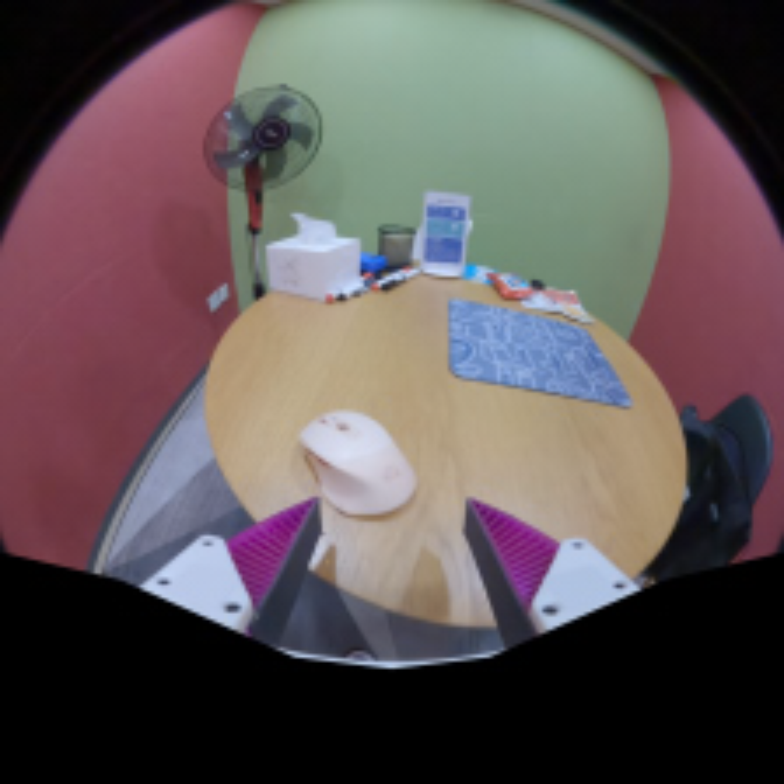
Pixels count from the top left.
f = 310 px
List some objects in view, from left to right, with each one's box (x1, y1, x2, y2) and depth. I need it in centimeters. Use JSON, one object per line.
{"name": "white tissue box", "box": [266, 238, 360, 301], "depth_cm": 48.7}
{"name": "white computer mouse", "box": [301, 410, 416, 514], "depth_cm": 21.7}
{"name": "blue object", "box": [360, 252, 388, 273], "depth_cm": 59.6}
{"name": "black mesh pen holder", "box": [378, 224, 416, 270], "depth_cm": 61.5}
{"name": "white smartphone", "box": [420, 192, 472, 276], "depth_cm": 58.6}
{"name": "blue patterned mouse pad", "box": [448, 301, 630, 406], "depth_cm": 44.3}
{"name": "snack packet", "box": [462, 266, 494, 284], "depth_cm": 70.3}
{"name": "snack packet", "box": [486, 273, 532, 301], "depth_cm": 61.3}
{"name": "snack packet", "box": [522, 287, 592, 322], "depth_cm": 63.6}

